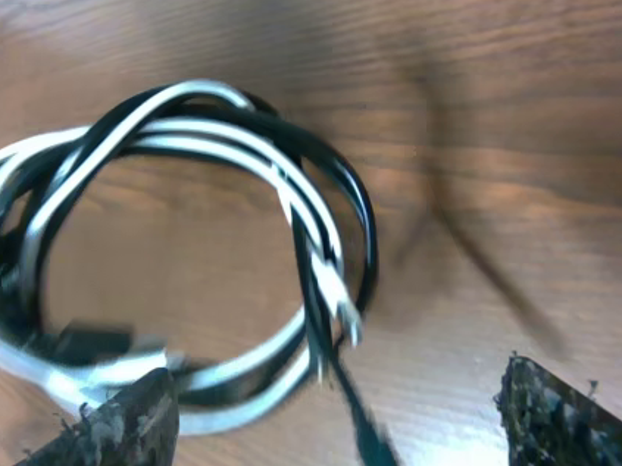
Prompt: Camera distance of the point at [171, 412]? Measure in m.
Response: Roughly 0.095 m from the viewpoint.

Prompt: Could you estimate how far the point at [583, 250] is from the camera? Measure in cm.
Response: 18.8 cm.

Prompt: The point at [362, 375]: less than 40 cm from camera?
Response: yes

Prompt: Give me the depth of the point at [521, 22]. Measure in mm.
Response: The camera is 218 mm from the point at [521, 22].

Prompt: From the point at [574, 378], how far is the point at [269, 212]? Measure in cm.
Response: Straight line: 18.3 cm.

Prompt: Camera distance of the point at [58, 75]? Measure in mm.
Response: I'd say 496 mm.

